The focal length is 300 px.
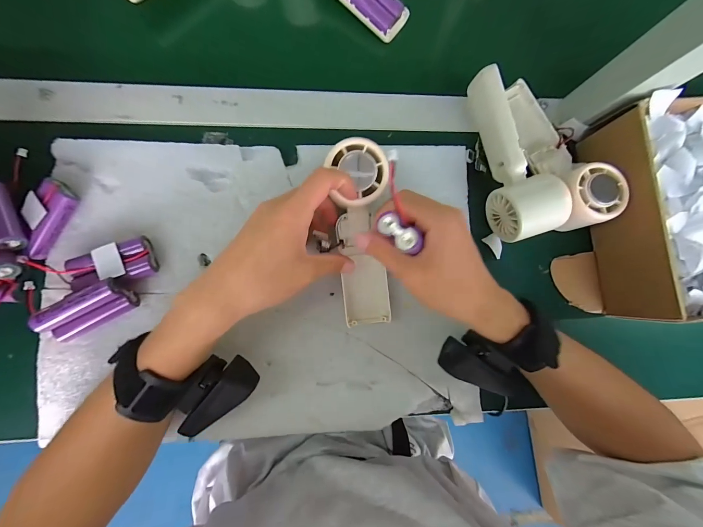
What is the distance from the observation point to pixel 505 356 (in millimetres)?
249

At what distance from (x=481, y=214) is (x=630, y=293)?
6.19 inches

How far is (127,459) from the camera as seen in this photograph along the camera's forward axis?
0.732 ft

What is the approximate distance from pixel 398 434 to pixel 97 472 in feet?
1.044

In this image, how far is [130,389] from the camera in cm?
19.9

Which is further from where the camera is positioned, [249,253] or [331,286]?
[331,286]

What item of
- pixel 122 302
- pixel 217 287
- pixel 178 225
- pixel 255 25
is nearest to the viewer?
pixel 217 287

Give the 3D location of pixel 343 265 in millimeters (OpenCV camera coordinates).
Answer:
(-7, 2, 264)

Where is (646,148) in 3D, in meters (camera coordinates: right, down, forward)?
(0.261, -0.101, 0.265)

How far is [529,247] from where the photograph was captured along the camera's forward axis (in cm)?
31.9

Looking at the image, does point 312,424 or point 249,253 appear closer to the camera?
point 249,253

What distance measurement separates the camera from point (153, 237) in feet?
0.936

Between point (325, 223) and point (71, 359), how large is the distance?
0.261 m

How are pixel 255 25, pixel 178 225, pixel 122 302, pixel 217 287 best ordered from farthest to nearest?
1. pixel 255 25
2. pixel 178 225
3. pixel 122 302
4. pixel 217 287

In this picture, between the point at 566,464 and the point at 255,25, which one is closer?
the point at 566,464

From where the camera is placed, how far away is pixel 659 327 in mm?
543

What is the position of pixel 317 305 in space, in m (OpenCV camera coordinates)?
(-0.034, 0.043, 0.299)

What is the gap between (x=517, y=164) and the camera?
283mm

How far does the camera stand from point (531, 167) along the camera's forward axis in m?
0.309

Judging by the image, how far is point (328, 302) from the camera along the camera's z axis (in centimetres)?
29.9

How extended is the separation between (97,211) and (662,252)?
1.663ft

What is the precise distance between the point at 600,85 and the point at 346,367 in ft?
1.218

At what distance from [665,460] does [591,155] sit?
0.919 ft
